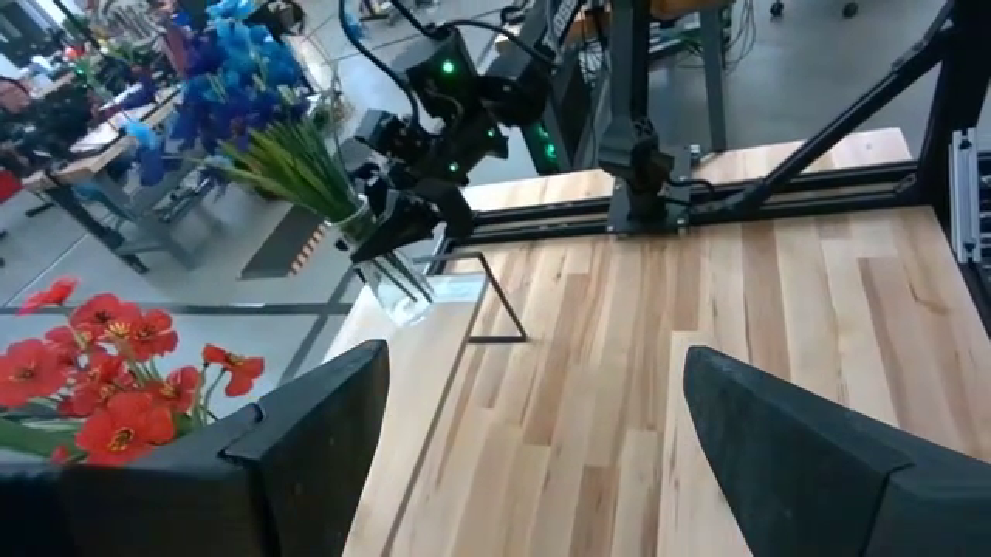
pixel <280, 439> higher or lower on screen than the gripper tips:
lower
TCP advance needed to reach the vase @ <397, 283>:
407 mm
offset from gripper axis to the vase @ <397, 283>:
left by 120 mm and down by 128 mm
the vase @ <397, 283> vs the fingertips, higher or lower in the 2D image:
higher
